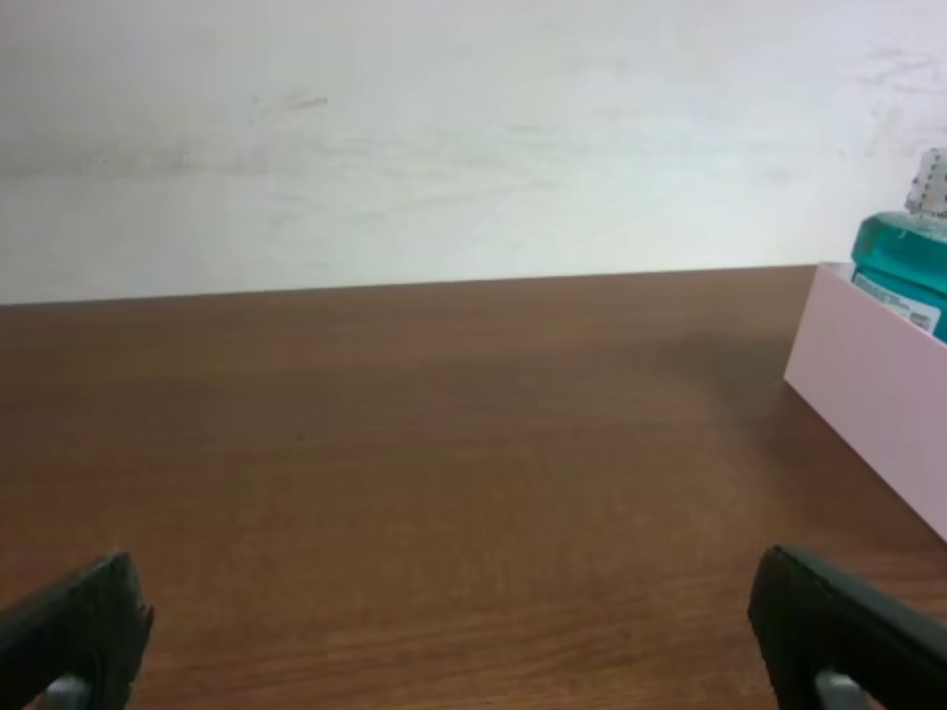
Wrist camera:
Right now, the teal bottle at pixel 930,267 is 38.0 centimeters from the gripper tips.
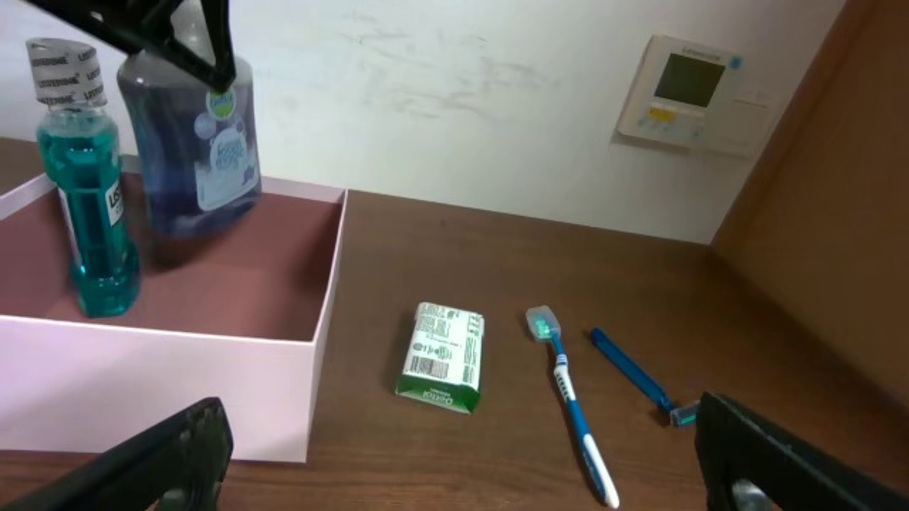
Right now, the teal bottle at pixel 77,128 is 30.2 centimeters from the gripper tips.
